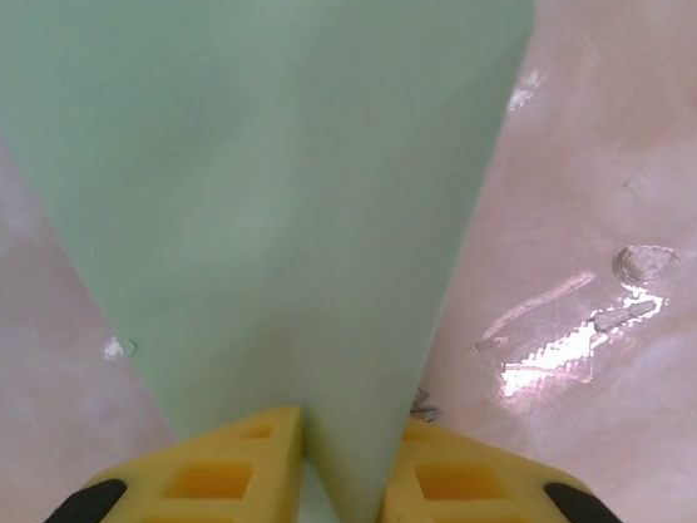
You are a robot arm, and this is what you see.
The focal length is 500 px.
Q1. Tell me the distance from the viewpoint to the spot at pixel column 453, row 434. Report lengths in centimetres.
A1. I'd say 7.9 centimetres.

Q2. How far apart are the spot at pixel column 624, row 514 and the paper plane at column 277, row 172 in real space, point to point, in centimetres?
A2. Estimated: 9.2 centimetres.

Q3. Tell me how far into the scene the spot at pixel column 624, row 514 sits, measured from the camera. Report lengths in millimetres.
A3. Depth: 96 millimetres.

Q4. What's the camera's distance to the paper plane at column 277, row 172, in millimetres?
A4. Around 88 millimetres.

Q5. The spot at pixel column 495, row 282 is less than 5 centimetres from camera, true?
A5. no

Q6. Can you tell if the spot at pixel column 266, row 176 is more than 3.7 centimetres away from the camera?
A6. yes

